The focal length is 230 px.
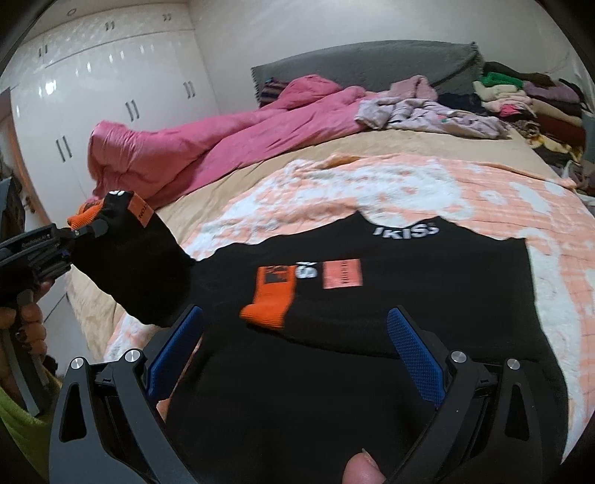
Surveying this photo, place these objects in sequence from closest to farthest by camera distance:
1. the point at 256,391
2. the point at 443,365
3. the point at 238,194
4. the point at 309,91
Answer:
the point at 443,365 → the point at 256,391 → the point at 238,194 → the point at 309,91

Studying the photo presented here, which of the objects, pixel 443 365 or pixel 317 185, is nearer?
pixel 443 365

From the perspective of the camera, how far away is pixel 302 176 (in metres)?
0.541

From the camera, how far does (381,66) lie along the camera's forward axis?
1359 mm

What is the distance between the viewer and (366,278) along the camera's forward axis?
0.815ft

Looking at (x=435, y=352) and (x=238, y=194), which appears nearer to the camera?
(x=435, y=352)

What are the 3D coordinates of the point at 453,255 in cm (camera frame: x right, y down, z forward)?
(19.6, 1.3, 23.5)

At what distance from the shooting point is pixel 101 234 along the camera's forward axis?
0.167 meters

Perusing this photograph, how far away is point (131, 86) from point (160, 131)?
1.676m

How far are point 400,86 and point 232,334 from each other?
178.8 centimetres

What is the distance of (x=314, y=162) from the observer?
637 mm

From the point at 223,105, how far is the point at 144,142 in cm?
235.3

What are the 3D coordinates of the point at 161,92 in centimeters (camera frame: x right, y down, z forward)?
(-142.0, -160.0, 168.4)

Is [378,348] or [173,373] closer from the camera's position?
[173,373]

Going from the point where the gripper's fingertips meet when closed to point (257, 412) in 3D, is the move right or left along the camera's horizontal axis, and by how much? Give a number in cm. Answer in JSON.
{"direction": "left", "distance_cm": 3.5}

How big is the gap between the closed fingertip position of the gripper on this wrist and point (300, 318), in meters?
0.095

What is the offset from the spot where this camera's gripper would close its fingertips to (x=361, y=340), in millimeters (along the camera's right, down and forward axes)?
(58, 49, 58)

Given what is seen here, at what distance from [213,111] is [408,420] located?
3.139 meters

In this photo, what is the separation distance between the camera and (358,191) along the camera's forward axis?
0.435m

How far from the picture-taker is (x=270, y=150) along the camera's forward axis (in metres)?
0.826

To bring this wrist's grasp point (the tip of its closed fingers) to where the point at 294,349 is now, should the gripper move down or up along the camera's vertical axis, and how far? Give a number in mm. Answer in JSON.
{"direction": "down", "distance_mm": 63}

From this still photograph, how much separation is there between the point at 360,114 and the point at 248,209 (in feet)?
2.295

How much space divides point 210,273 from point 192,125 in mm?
778

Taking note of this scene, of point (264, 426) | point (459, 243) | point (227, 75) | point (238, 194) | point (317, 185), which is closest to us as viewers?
point (264, 426)

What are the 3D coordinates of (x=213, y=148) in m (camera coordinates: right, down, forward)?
(-0.342, -0.394, 0.840)

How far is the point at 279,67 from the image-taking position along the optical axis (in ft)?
5.657

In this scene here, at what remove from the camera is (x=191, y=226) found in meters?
0.508
